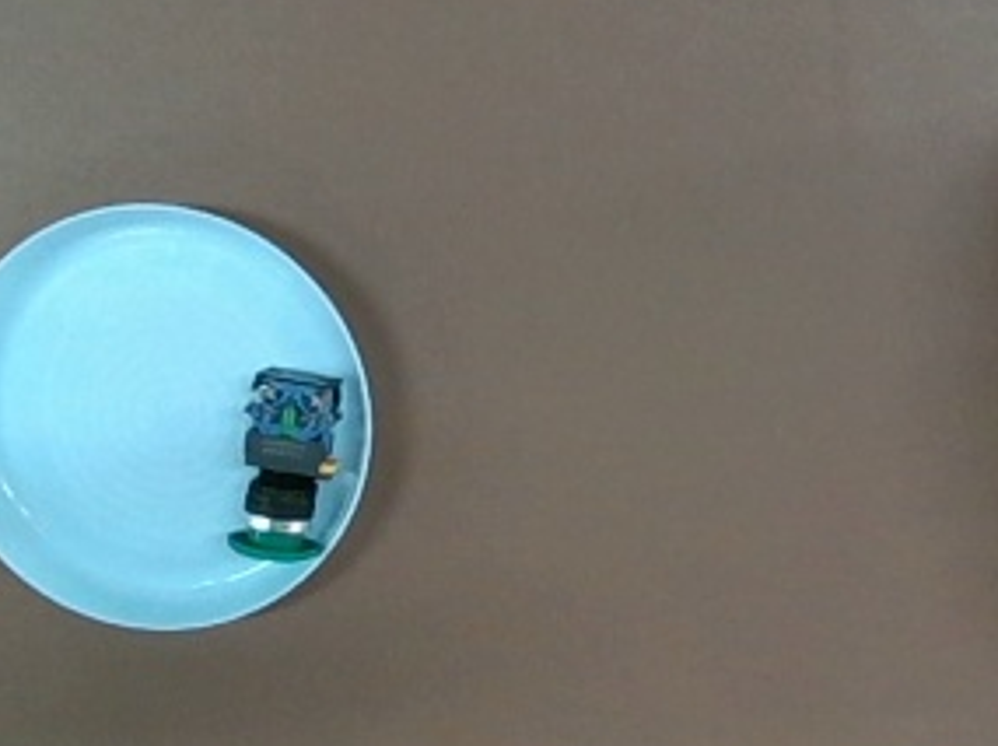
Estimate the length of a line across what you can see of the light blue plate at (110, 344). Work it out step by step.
Real size ≈ 18.4 cm
Edge pixels: (155, 204), (155, 628)
Size in the image = 628 - 204 = 424 px
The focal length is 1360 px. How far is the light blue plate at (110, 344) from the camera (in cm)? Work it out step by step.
Depth = focal length · real size / size in the image = 1360 · 18.4 / 424 = 59.0 cm
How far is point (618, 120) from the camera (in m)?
0.575
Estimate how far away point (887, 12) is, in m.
0.568
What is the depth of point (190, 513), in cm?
59.6
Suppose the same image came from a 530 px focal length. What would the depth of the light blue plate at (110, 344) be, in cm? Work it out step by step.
Depth = focal length · real size / size in the image = 530 · 18.4 / 424 = 23.0 cm
